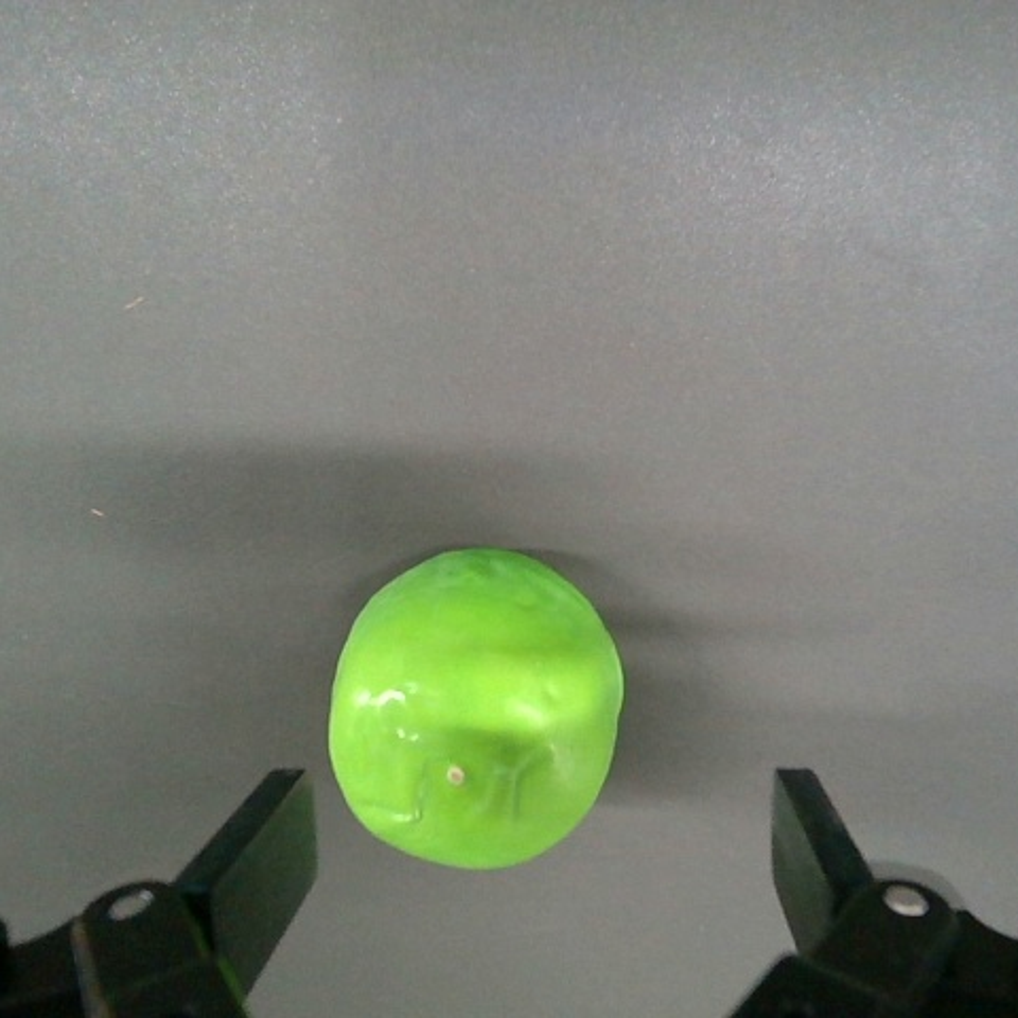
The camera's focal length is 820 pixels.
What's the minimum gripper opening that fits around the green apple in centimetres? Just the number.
6.8
